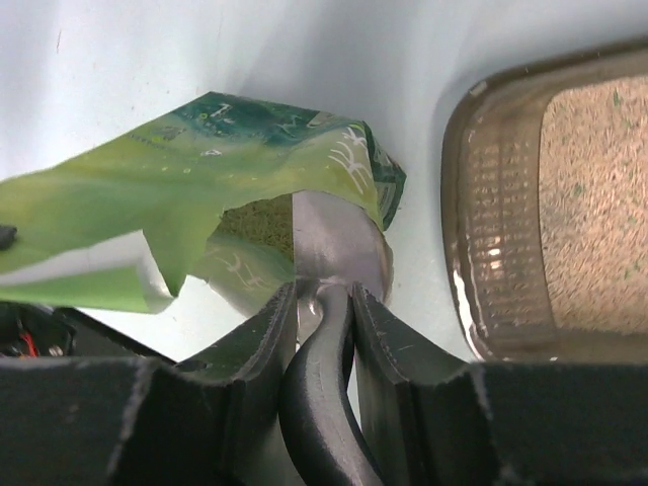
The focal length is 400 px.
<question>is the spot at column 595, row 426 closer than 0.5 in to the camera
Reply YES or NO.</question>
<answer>NO</answer>
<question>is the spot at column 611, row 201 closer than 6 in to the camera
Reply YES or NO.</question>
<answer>NO</answer>
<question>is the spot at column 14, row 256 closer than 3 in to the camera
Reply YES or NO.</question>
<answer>NO</answer>
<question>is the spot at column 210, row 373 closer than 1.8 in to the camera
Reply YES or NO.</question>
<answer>NO</answer>
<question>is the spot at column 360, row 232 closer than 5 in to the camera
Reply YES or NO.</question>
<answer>NO</answer>
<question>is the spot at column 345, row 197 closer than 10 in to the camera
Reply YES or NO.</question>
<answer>YES</answer>
